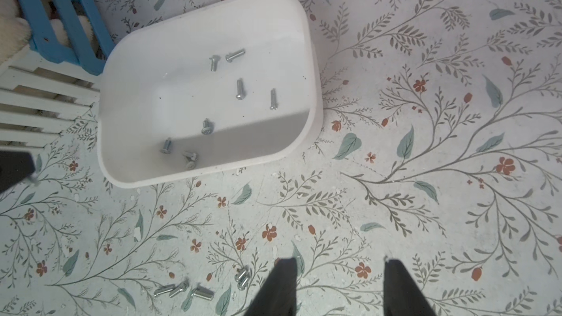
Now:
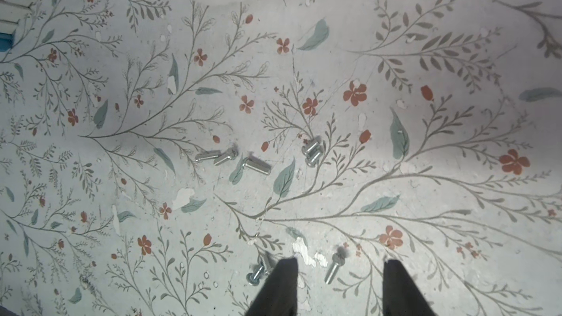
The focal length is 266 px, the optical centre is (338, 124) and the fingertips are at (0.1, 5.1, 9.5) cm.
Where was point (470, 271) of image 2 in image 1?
out of view
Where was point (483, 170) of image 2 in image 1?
[347, 278]
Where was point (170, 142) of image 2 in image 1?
[133, 281]
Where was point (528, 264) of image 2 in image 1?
out of view
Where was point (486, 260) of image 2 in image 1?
out of view
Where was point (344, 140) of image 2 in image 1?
[264, 266]
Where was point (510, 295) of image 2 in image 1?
out of view
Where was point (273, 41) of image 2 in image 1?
[215, 198]
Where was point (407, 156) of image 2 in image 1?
[304, 273]
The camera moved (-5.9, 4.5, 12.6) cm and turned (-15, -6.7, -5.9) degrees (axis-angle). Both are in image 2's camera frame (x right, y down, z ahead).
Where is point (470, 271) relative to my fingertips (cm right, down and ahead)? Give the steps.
In image 1: out of view, so can't triangulate
Depth ≈ 17.0 cm
Right of the camera ≈ 8.5 cm
Down from the camera ≈ 8.8 cm
Offset = (right, down, depth) - fingertips = (8.5, 8.8, 17.0) - (0.1, 5.1, 9.5) = (8.4, 3.7, 7.5) cm
Between the fingers? no
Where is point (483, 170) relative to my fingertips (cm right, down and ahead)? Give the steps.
In image 1: (347, 278)
Lens distortion: small
Without the rotation = (347, 278) rotated by (15, 6.7, 5.9) degrees = (365, 198)
Shift in x = 365 - 483 = -118 px
Pixels from centre = 365 - 338 = 27 px
Depth = (focal length * move right - pixels from centre * move ahead) / shift = (266 * (-5.9) - 27 * 12.6) / (-118) = (-1569.4 - 340.2) / (-118) = -1909.6 / (-118) = 16.2 cm
Right of the camera ≈ 8.9 cm
Down from the camera ≈ 2.6 cm
Offset = (right, down, depth) - fingertips = (8.9, 2.6, 16.2) - (0.1, 5.1, 9.5) = (8.8, -2.5, 6.7) cm
Between the fingers? no
